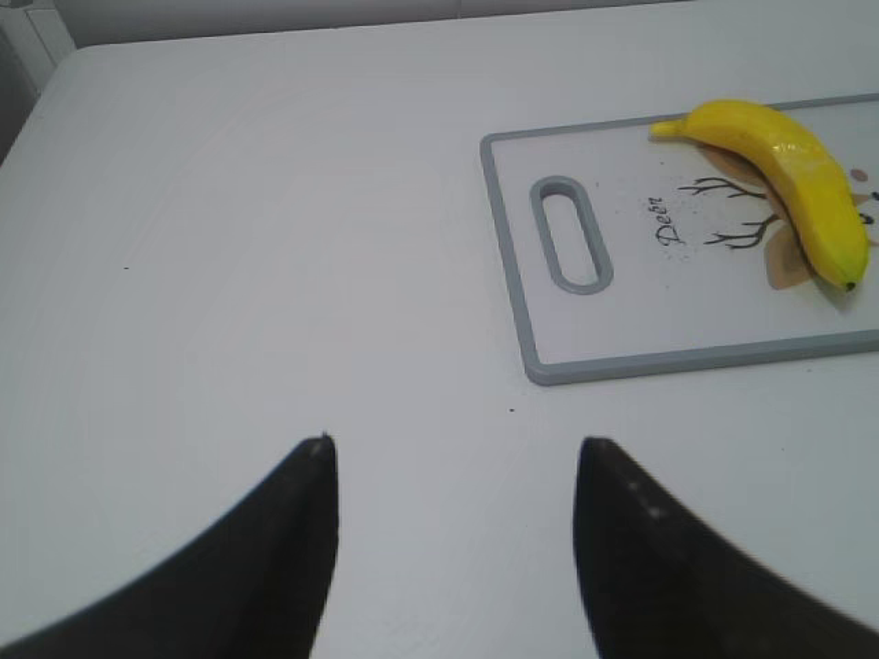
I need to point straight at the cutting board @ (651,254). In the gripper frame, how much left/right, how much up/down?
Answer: Go 13.4 cm right and 5.0 cm down.
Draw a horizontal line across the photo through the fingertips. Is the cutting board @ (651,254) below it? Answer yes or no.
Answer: No.
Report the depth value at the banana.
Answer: Somewhere near 45.8 cm.
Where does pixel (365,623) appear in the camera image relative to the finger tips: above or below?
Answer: In the camera image, pixel (365,623) is below the finger tips.
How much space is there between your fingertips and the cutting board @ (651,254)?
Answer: Distance is 35.9 cm.
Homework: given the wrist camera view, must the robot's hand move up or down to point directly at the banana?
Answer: That's a move up.
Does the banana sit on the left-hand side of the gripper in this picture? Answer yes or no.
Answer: no
